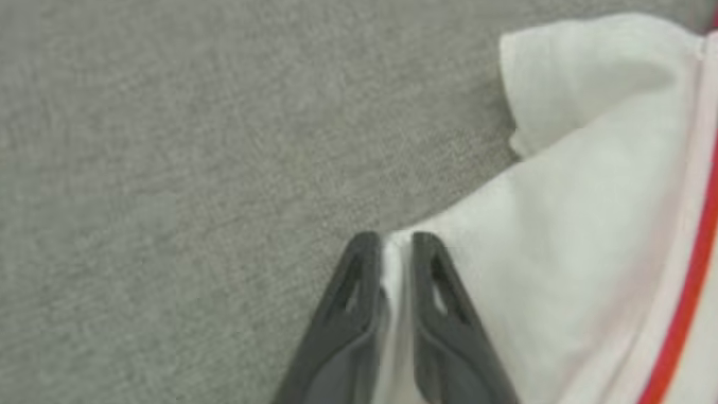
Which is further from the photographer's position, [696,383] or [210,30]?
[210,30]

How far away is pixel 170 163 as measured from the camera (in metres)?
0.12

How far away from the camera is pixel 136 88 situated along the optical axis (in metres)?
0.12

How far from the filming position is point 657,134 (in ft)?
0.33

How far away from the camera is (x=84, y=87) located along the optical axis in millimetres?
125

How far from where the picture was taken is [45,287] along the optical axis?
0.10 m

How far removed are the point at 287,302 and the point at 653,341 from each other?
0.224 feet

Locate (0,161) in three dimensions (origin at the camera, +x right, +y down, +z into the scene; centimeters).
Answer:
(-7.9, -0.9, 11.6)

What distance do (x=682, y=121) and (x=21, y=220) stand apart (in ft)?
0.45

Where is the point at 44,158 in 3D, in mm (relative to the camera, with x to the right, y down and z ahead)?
(-70, -10, 117)

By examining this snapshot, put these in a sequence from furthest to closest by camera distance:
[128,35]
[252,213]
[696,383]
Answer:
[128,35] → [252,213] → [696,383]

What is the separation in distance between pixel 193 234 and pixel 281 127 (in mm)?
31

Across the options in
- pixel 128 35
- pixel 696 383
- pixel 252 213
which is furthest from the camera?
pixel 128 35

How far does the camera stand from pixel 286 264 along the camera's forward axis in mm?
106

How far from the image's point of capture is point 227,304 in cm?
10.2

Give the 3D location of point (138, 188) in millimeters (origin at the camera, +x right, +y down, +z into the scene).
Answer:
(-47, -3, 113)

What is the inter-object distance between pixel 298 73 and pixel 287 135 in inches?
0.70

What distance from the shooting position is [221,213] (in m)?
0.11

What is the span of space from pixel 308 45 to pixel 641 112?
0.257 ft

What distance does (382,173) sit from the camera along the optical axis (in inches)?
4.55

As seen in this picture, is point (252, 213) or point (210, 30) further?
point (210, 30)

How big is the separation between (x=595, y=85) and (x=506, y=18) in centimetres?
3.9
